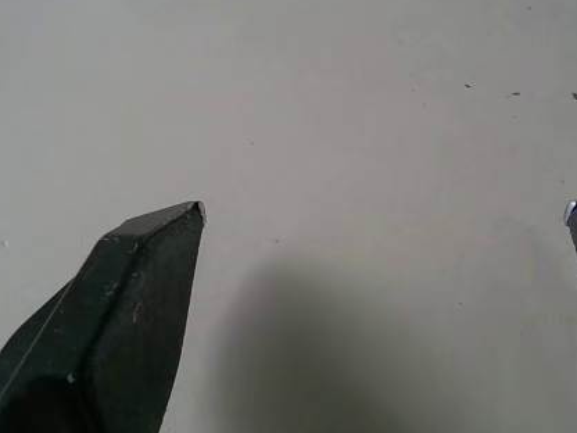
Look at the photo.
<question>If I'm looking through this camera, how far away is the spot at pixel column 350, row 430 in cm? No need to be exact.</question>
<answer>10 centimeters</answer>
<question>Estimate how far from the lens the spot at pixel column 365, row 271 is. I need it in cm. No need to be exact.</question>
<answer>12 centimeters</answer>
<question>What's the depth to the spot at pixel column 301, row 300 in cm? No need to be exact.</question>
<answer>12 centimeters</answer>
